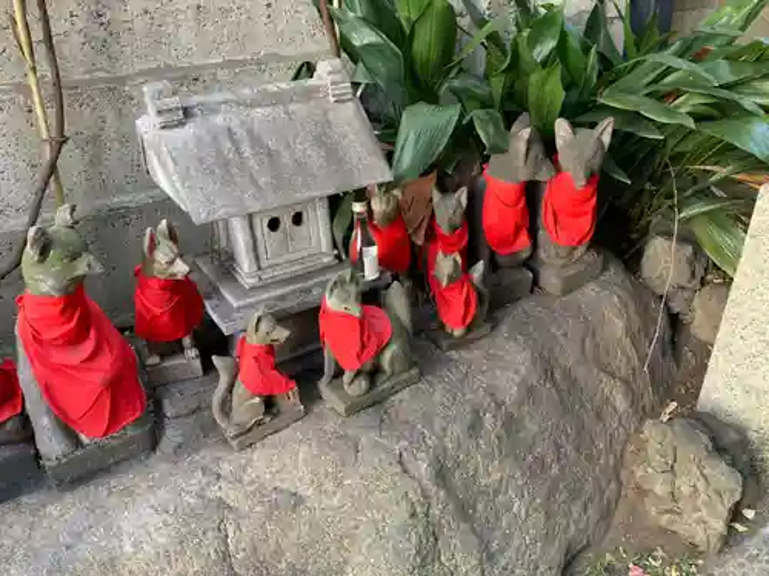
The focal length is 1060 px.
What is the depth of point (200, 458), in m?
1.866
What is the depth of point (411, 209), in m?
2.145
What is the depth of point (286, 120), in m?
1.876
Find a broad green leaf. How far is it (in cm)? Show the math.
Pixel: (646, 108)
Endpoints: (602, 94), (692, 122)
Size in pixels = sqrt((692 - 602)^2 + (122 - 94)^2) = 94 px
True size: about 18.5 cm
Depth = focal length * true size / size in pixels = 1060 * 18.5 / 94 = 208.6 cm
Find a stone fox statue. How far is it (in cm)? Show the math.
Pixel: (71, 346)
Endpoints: (59, 211), (86, 441)
Size in pixels = sqrt((86 - 59)^2 + (441 - 211)^2) = 232 px
True size: about 38.1 cm
Depth = focal length * true size / size in pixels = 1060 * 38.1 / 232 = 174.1 cm
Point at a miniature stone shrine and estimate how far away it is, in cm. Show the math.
Pixel: (263, 186)
Endpoints: (257, 88), (288, 352)
Size in pixels = sqrt((288 - 257)^2 + (352 - 88)^2) = 266 px
True size: about 46.8 cm
Depth = focal length * true size / size in pixels = 1060 * 46.8 / 266 = 186.5 cm
